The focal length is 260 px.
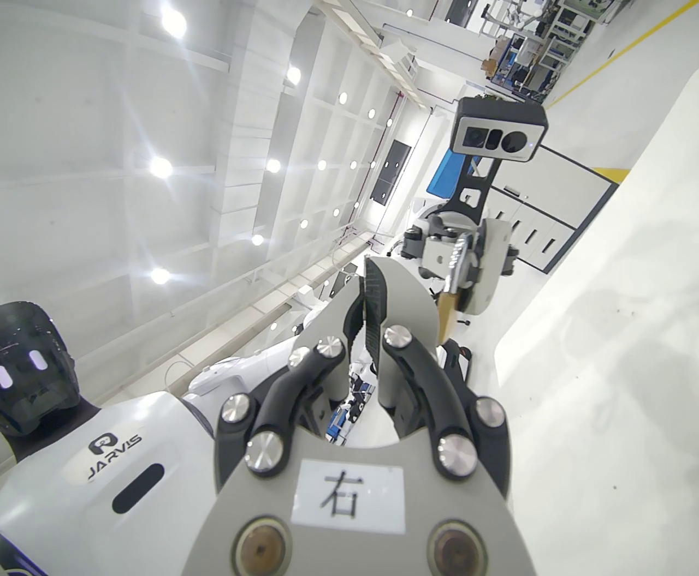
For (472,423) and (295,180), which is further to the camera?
(295,180)

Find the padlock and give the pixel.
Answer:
(448, 317)

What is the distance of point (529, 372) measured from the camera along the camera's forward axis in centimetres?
43.1

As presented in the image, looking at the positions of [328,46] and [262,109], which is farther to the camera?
[328,46]

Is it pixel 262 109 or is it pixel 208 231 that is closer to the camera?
pixel 262 109

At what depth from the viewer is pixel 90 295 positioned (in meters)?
3.04

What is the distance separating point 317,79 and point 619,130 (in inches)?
169.31

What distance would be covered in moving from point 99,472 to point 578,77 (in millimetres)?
6150

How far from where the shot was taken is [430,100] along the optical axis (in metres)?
6.36

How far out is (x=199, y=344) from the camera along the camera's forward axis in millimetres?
4993

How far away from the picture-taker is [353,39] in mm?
4532

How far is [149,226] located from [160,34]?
2183mm

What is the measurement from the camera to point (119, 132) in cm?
253.8

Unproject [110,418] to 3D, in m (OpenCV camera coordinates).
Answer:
(-0.390, 0.229, 0.372)

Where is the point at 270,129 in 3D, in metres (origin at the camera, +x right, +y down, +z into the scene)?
(-1.327, -2.264, 3.956)

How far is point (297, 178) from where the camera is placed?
5.22m

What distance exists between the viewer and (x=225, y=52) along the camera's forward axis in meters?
2.99

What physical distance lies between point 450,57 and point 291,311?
6607 mm
